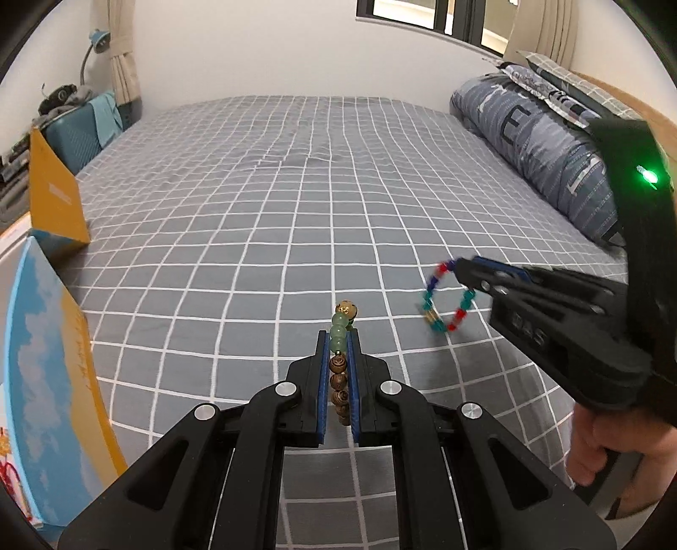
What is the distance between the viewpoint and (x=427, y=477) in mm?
44

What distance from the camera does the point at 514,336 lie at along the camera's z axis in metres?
0.091

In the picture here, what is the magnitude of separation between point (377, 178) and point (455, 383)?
15.88 inches

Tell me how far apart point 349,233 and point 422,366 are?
18.9 cm

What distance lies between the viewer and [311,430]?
66 mm

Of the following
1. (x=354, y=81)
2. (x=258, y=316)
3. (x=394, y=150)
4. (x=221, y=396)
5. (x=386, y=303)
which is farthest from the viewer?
(x=354, y=81)

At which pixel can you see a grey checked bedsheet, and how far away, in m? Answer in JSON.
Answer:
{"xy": [296, 220], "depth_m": 0.340}

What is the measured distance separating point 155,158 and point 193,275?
21.05 inches

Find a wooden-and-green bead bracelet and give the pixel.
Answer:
(339, 372)

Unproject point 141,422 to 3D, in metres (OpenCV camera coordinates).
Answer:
(-0.150, 0.111, 0.135)

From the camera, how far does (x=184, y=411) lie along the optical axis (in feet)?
0.497

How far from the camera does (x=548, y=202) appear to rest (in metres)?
0.560

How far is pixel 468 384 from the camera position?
18.5 centimetres

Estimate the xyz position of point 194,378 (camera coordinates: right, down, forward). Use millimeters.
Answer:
(-112, 79, 172)

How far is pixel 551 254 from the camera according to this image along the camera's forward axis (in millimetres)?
343

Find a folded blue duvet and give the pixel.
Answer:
[546, 144]

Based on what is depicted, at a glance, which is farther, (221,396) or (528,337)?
(221,396)

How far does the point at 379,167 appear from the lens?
522mm

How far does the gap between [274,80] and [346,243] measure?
3.087 ft

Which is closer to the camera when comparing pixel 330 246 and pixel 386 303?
pixel 386 303
